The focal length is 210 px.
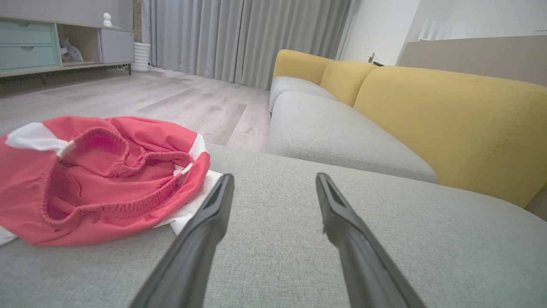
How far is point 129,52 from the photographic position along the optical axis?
2.335 m

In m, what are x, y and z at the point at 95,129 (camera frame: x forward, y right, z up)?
(0.203, -0.178, 0.033)

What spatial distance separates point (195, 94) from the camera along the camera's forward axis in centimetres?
229.1

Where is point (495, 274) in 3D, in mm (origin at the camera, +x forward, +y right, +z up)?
(246, 281, -141)

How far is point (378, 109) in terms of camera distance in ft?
4.144

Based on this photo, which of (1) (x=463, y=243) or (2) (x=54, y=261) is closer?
(2) (x=54, y=261)

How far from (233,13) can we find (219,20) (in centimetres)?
22.4

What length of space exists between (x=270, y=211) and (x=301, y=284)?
3.84 inches

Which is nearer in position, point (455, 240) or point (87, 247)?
point (87, 247)

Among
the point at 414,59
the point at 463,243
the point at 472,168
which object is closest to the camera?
the point at 463,243

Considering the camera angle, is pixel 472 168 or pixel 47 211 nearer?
pixel 47 211

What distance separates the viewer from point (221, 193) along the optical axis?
8.8 centimetres

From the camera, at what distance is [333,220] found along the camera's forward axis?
8.2cm

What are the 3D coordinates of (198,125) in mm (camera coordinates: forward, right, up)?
(1515, -549, 273)

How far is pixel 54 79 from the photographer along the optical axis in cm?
177.0

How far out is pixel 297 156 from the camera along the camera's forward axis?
63.6 centimetres

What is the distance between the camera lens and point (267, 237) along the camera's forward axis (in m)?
0.234

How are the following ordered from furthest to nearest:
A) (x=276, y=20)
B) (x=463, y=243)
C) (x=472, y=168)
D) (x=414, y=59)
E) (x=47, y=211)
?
(x=276, y=20) > (x=414, y=59) > (x=472, y=168) > (x=463, y=243) > (x=47, y=211)

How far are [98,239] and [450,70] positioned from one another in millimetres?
1635

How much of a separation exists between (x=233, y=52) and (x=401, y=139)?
3135 millimetres

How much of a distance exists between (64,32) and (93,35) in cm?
28.5

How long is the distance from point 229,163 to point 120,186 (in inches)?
7.14

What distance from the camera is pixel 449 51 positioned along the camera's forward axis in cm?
117.6
